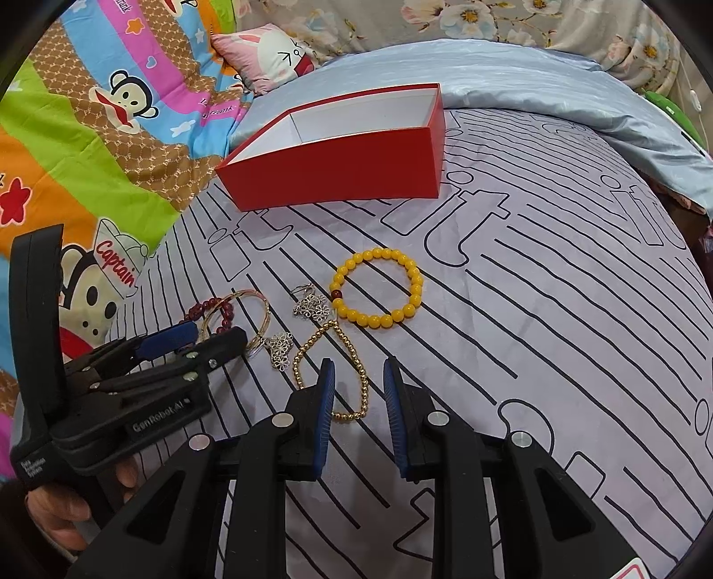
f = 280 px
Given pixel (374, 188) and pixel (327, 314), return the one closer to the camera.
pixel (327, 314)

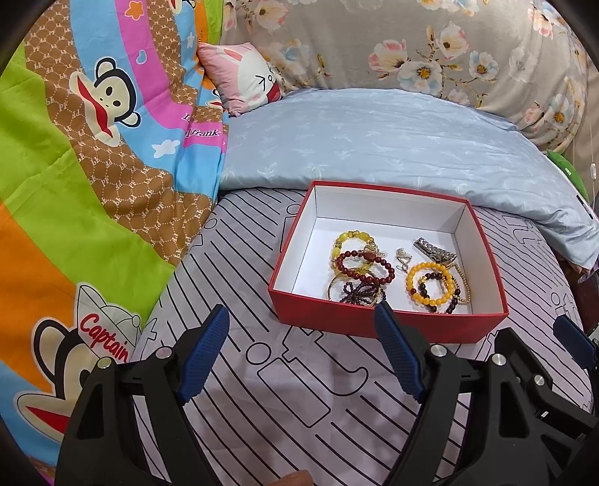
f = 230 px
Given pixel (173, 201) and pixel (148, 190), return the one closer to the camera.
pixel (148, 190)

